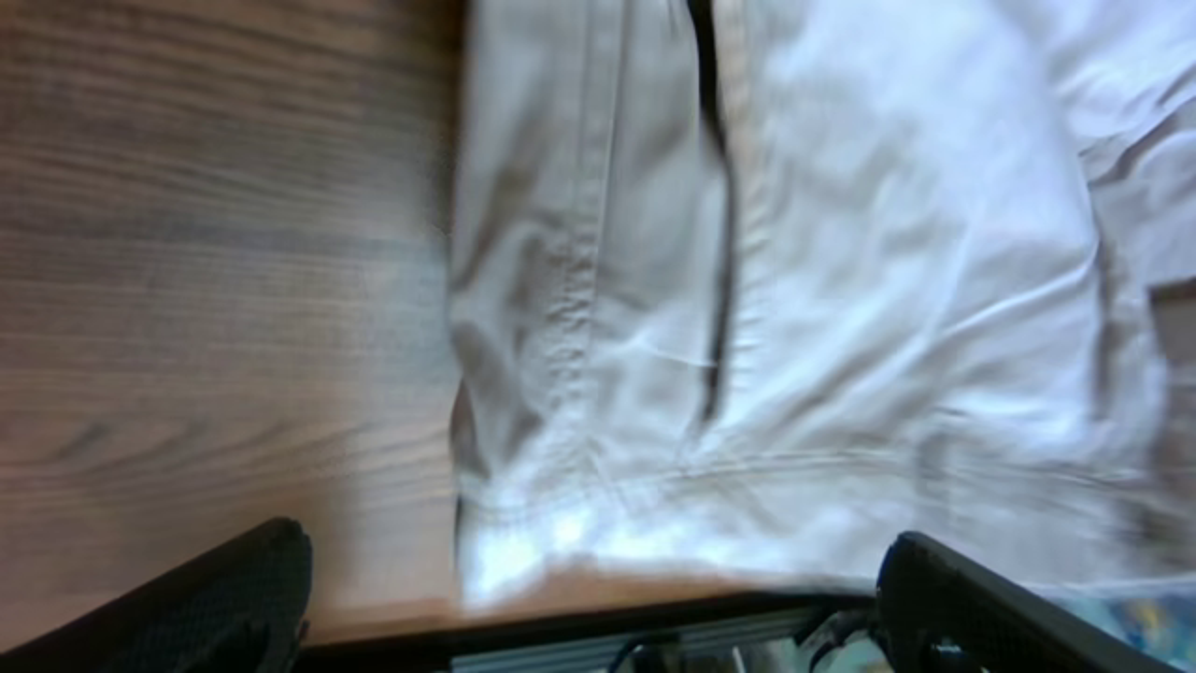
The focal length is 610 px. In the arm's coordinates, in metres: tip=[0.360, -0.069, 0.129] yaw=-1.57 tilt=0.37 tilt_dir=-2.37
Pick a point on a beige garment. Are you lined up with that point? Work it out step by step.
Beige garment: pixel (937, 400)
Going straight down, the gripper lands at: (491, 176)
Offset right in the picture ≈ 0.211 m
Offset up in the picture ≈ -0.137 m
Picture right, in the arm's axes = (cos(yaw), sin(yaw)) = (cos(-1.57), sin(-1.57)) = (0.001, -1.000)
Picture up, in the arm's axes = (-sin(yaw), cos(yaw)) = (1.000, 0.001)
Move = offset right · picture right + offset up · picture up = 0.211 · (0.001, -1.000) + (-0.137) · (1.000, 0.001) = (-0.137, -0.211) m
Target = tip + move = (0.360, -0.069) + (-0.137, -0.211) = (0.223, -0.280) m
Distance to move = √((-0.137)² + (-0.211)²) = 0.252 m
Lined up (within 0.02 m)? 0.252 ≥ 0.02, so no
